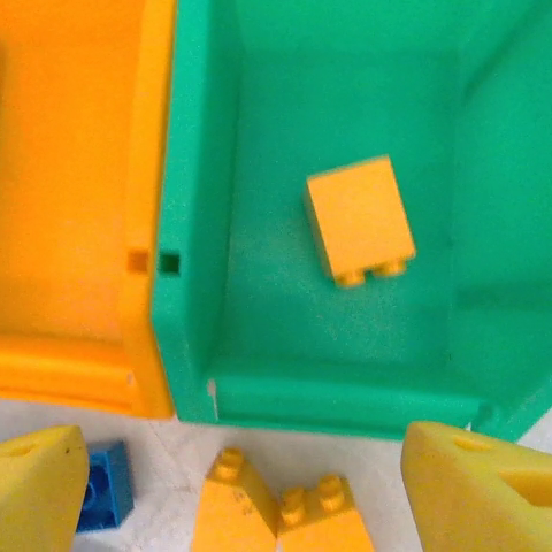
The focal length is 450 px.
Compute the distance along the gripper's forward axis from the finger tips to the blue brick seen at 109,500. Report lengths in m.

approx. 0.061 meters

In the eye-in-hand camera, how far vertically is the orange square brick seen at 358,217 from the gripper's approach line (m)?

0.018 meters up

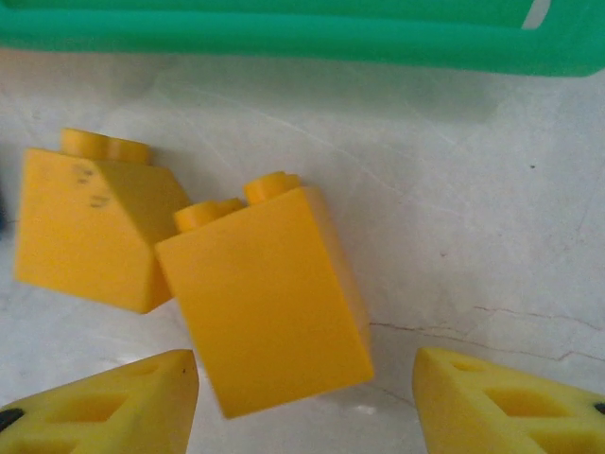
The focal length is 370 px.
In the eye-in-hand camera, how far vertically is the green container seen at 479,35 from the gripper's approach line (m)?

0.074 meters up

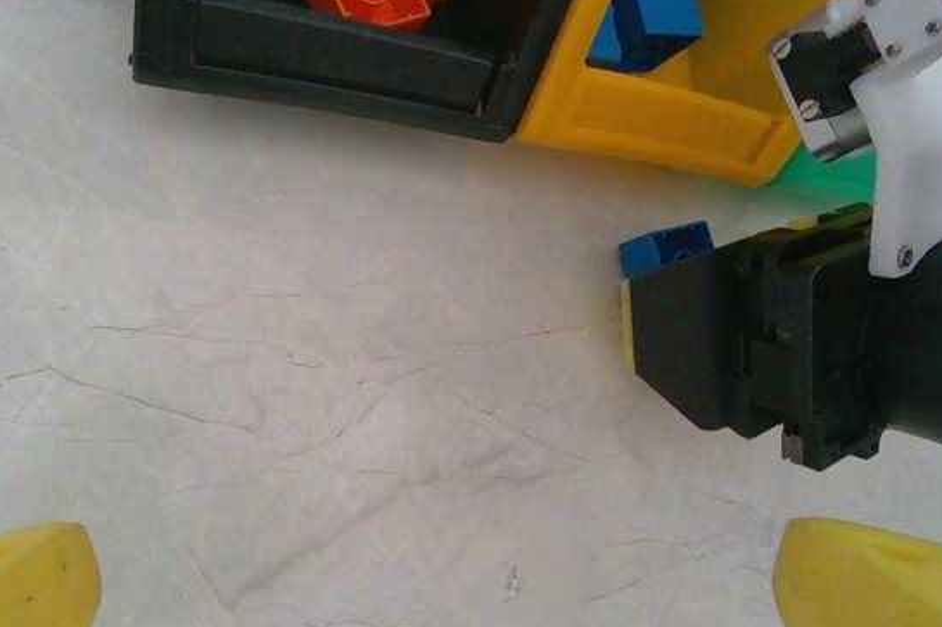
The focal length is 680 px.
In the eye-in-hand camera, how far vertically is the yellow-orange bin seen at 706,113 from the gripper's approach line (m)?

0.026 meters up

